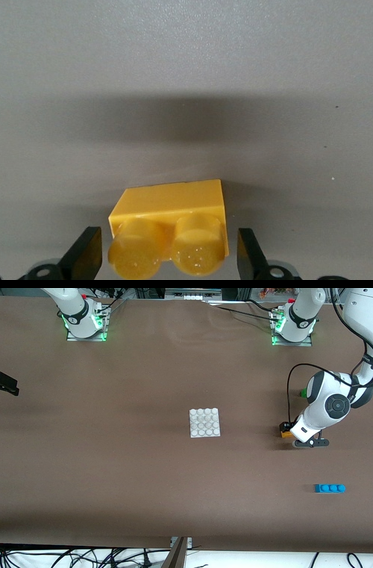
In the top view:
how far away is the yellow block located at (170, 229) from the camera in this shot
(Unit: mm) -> 155
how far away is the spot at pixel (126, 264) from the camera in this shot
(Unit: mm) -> 142
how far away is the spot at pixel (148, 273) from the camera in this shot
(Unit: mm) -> 143
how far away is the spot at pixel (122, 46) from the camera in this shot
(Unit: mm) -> 166
